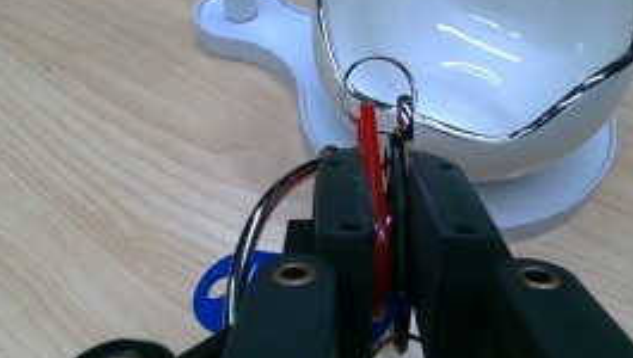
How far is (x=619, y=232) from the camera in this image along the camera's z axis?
0.240 m

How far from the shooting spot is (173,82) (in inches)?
12.15

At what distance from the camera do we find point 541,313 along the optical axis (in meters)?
0.062

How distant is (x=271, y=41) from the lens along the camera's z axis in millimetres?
308

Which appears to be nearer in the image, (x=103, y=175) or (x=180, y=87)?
(x=103, y=175)

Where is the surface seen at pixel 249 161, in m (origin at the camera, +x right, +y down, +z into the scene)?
(-0.034, -0.009, 0.272)

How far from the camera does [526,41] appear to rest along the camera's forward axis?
0.831 feet

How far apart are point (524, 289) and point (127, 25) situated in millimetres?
334

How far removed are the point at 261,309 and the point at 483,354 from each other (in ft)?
0.115

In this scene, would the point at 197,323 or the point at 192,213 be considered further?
the point at 192,213

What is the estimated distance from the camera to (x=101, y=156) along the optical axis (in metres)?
0.276

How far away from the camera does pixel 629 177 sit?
26.0 cm

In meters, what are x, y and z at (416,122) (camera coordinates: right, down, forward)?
(0.037, -0.021, 0.189)

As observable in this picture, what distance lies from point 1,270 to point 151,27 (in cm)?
17.7

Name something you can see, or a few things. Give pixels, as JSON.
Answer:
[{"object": "metal ring", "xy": [378, 79]}, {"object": "red tag", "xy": [369, 144]}, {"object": "blue tag", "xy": [213, 294]}]

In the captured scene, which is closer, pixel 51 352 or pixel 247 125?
pixel 51 352

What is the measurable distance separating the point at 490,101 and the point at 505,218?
0.193ft

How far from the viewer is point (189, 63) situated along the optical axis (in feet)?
1.047
